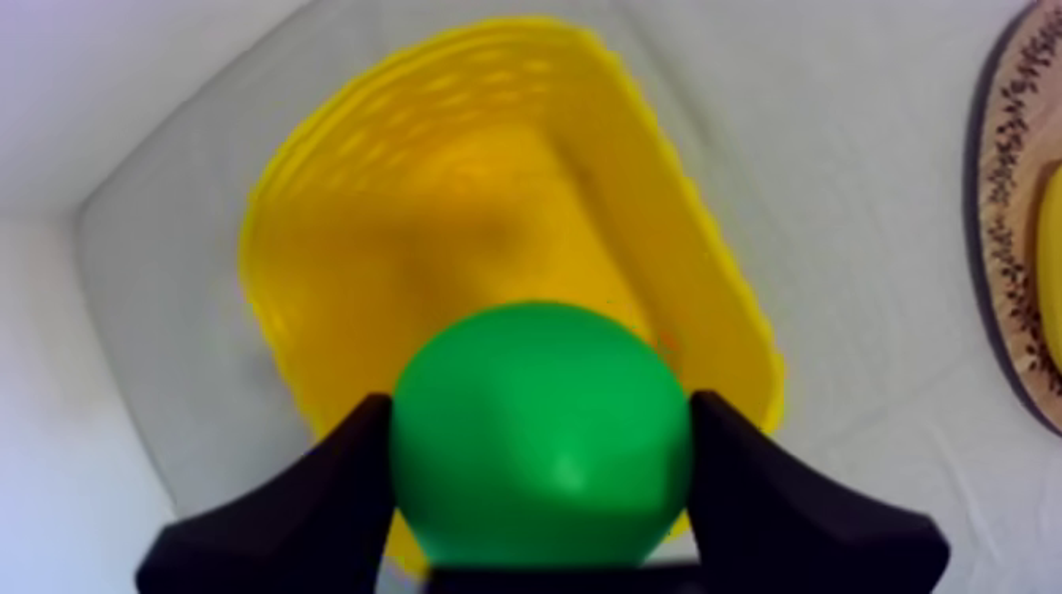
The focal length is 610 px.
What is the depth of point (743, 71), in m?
0.310
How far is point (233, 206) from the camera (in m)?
0.372
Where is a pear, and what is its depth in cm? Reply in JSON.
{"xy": [542, 436], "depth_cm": 10.9}
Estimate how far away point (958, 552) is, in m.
0.305
